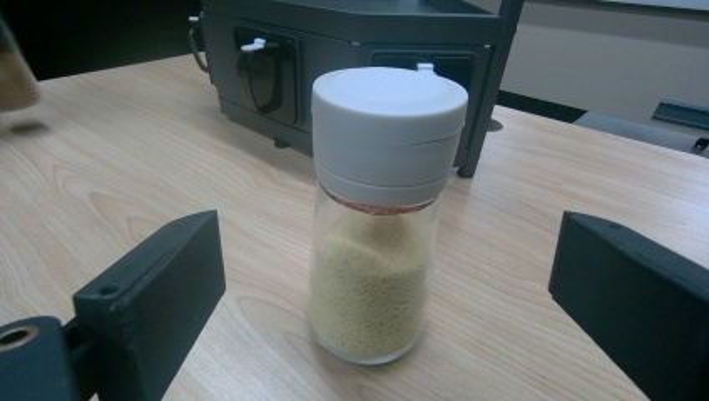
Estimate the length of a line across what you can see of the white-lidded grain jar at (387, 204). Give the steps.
Real size ~ 15.9 cm
Endpoints: (385, 362), (390, 69)
Size in the image = sqrt((390 - 385)**2 + (362 - 69)**2) = 293 px
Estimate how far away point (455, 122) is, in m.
0.142
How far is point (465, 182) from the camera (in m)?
0.401
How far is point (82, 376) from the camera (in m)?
0.057
